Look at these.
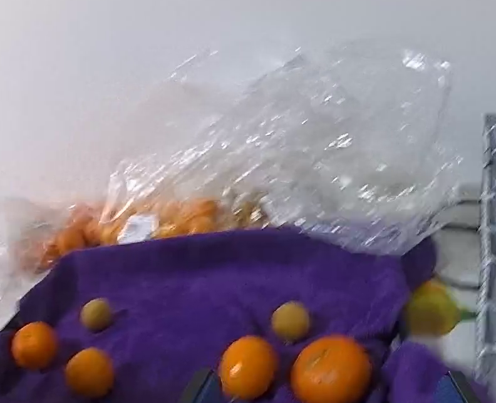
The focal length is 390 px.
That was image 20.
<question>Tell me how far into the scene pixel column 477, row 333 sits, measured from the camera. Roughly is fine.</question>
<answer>7 inches.</answer>
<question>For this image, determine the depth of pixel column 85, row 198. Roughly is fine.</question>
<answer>23 inches.</answer>
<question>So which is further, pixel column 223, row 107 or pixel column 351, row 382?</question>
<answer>Pixel column 223, row 107.</answer>
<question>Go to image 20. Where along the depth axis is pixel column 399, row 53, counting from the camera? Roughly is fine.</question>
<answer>10 inches.</answer>
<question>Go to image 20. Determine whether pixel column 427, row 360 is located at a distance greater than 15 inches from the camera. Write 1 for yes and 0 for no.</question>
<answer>0</answer>
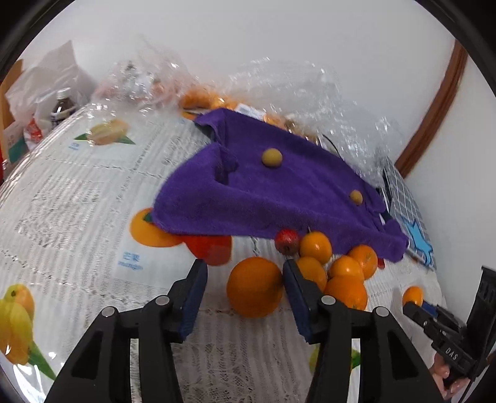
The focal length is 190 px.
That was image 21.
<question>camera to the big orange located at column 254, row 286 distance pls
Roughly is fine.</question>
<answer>4 inches.</answer>
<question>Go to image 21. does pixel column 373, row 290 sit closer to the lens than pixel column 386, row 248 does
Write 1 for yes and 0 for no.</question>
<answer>1</answer>
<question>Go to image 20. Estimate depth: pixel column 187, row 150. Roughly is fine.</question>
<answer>18 inches.</answer>
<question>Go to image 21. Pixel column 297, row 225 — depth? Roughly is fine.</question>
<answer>6 inches.</answer>
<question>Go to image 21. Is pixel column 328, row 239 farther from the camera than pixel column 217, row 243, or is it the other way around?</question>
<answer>Pixel column 328, row 239.</answer>
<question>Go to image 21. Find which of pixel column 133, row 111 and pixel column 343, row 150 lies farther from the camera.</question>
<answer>Pixel column 343, row 150.</answer>
